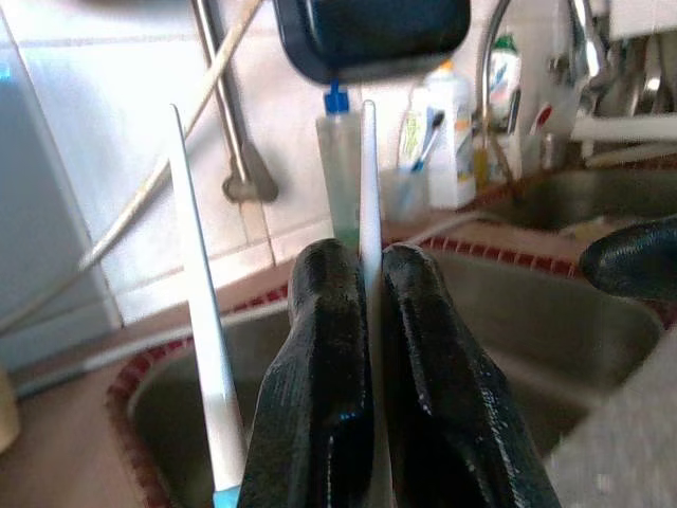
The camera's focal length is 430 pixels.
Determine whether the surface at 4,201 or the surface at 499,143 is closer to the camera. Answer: the surface at 4,201
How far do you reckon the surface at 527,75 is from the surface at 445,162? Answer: about 11.4 inches
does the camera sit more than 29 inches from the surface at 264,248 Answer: no
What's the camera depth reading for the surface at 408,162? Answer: about 24.0 inches
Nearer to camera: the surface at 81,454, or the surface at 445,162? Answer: the surface at 81,454
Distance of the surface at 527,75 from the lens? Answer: about 29.8 inches
